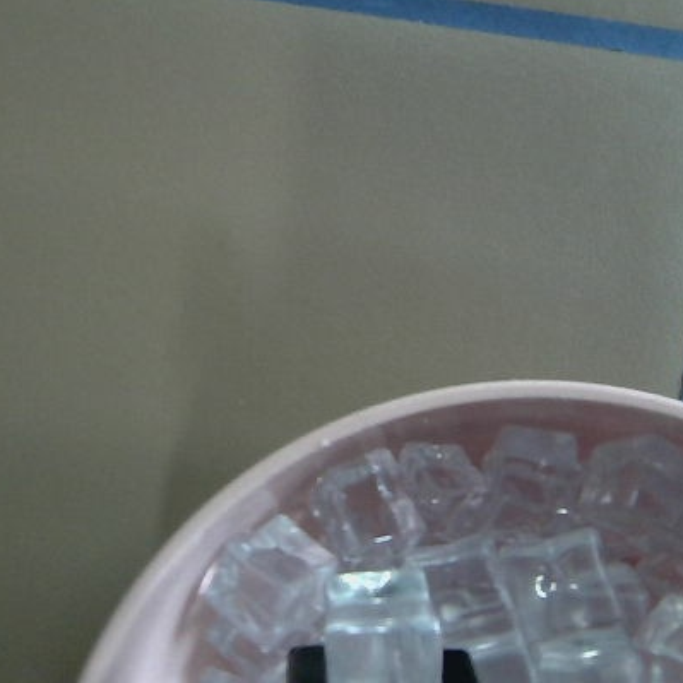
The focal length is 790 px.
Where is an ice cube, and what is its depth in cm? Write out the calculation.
Pixel: (266, 581)
Edge pixels: (236, 625), (310, 538)
Apparent size = √((310 - 236)² + (625 - 538)²) = 114 px
Actual size ≈ 2.8 cm
Depth = focal length × actual size / apparent size = 790 × 2.8 / 114 = 19.4 cm
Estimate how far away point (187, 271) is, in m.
0.267
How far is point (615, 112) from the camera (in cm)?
26.3
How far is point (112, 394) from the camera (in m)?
0.265
